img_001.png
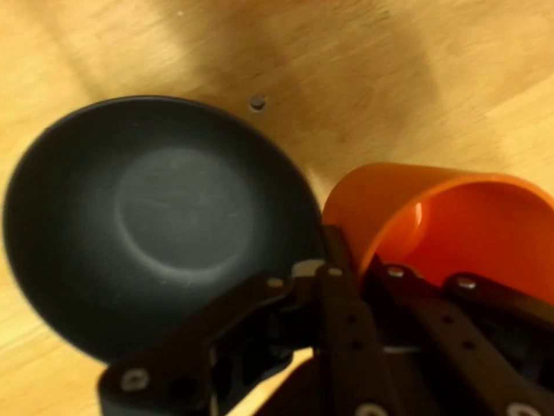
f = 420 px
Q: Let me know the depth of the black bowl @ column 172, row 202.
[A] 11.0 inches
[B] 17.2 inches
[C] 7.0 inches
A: A
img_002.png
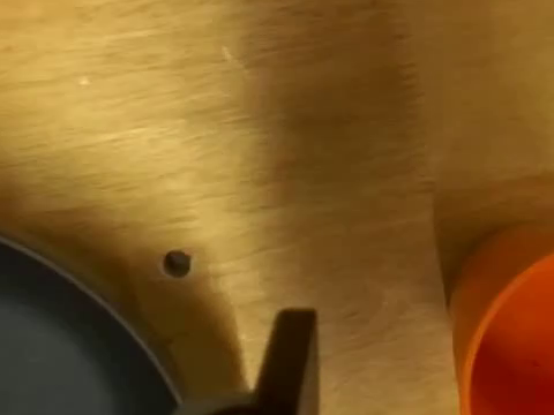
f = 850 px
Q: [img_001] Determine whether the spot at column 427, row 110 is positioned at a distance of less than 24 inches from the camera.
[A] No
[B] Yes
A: B
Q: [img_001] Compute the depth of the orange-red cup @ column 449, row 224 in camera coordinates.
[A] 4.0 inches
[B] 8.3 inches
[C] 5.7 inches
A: B
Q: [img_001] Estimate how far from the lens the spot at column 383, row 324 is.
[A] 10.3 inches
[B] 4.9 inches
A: B
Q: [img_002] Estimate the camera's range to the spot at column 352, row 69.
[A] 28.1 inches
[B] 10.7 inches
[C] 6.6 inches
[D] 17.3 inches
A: B
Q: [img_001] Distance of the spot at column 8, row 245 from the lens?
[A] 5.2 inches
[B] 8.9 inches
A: B
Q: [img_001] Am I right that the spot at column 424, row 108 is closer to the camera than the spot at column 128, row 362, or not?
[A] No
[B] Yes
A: A
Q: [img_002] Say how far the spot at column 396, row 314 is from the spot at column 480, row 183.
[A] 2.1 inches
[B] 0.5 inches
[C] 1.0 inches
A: A
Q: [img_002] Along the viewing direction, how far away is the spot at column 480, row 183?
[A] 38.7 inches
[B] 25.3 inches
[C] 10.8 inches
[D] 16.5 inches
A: C
